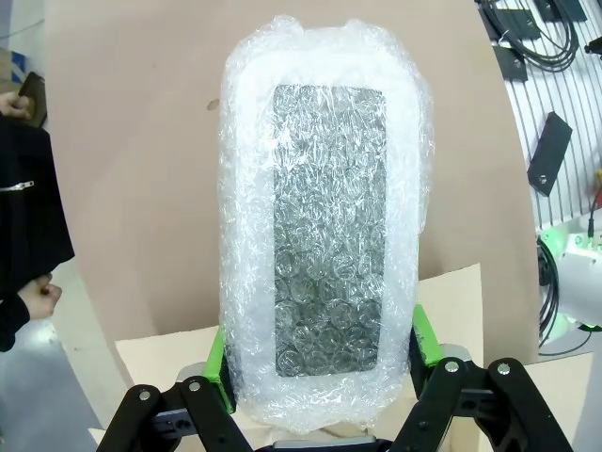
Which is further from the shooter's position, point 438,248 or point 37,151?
point 37,151

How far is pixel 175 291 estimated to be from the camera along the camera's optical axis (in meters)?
0.389

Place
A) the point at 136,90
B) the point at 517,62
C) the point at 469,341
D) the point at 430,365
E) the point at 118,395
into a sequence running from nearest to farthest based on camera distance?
the point at 430,365, the point at 469,341, the point at 136,90, the point at 517,62, the point at 118,395

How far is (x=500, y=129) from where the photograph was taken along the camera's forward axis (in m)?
0.356

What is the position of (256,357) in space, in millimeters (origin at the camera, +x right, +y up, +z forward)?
(-16, -45, 114)

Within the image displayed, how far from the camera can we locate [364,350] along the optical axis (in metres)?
0.117

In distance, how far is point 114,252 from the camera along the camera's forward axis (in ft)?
1.258

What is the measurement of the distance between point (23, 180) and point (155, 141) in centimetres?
27.6

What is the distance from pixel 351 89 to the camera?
0.335 ft

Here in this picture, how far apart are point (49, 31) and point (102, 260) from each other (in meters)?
0.356

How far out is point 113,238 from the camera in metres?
0.381

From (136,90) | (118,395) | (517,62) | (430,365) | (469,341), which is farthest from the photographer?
(118,395)

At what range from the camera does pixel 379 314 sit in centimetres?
11.5

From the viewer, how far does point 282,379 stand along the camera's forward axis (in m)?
0.115

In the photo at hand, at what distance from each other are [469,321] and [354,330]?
21.2cm

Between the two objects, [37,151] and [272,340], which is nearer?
[272,340]

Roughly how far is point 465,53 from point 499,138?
0.114 meters

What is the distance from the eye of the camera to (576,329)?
0.527 m

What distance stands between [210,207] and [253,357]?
283 millimetres

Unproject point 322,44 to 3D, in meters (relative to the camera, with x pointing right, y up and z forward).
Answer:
(0.007, 0.061, 0.101)

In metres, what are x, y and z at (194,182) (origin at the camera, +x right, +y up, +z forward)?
(-0.120, 0.054, 0.371)

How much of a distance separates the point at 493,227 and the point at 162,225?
399mm

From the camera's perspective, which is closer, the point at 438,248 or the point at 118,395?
the point at 438,248
